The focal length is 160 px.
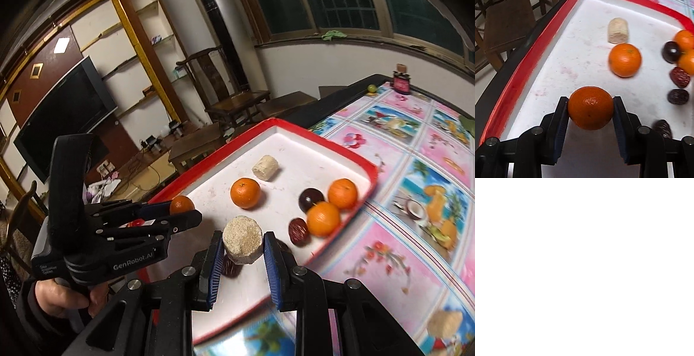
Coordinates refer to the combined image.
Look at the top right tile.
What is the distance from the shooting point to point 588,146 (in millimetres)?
141

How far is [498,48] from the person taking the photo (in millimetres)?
578

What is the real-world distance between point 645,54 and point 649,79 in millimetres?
38

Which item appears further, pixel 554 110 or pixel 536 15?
pixel 536 15

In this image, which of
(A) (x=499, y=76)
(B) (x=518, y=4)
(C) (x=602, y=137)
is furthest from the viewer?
(B) (x=518, y=4)

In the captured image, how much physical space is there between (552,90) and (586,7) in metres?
0.152

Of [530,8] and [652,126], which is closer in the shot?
[652,126]

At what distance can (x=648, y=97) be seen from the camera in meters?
0.165

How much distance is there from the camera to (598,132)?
0.483 ft

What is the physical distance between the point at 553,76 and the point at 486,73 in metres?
1.132

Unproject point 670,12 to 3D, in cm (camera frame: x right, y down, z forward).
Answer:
(14.8, -12.5, 21.3)

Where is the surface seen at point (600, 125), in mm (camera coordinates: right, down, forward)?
(11, 26, 108)

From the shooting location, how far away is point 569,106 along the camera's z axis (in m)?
0.110

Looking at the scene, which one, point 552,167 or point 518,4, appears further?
point 518,4

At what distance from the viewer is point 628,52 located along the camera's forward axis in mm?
151

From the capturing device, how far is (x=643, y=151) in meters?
0.071

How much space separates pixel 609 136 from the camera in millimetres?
146

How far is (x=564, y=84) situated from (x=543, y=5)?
52.63 inches

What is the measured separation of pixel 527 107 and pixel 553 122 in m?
0.072

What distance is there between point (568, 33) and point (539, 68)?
0.222ft

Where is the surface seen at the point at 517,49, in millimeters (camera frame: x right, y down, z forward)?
(-92, -51, 194)

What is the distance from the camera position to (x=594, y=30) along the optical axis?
0.670ft

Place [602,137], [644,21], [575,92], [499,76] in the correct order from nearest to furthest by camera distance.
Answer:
[575,92] → [602,137] → [499,76] → [644,21]
